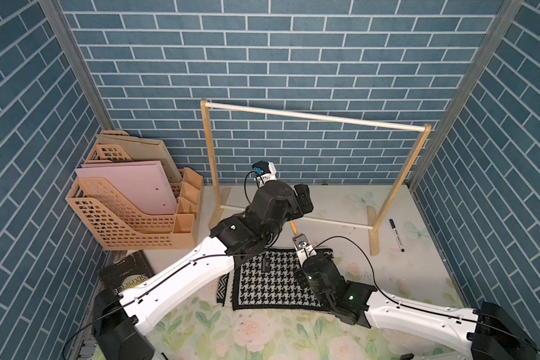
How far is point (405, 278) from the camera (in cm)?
97.9
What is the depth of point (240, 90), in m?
0.946
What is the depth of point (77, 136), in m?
0.886
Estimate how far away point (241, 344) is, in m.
0.830
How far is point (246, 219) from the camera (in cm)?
55.4
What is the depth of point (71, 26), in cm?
80.3
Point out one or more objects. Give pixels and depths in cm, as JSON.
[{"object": "beige file folder", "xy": [141, 149], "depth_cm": 96.6}, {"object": "pink file folder", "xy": [143, 187], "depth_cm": 92.9}]
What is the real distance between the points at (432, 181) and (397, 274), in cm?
42.2
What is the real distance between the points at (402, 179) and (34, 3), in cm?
107.3
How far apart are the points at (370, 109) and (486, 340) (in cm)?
79.0
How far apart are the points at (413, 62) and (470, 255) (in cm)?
63.1
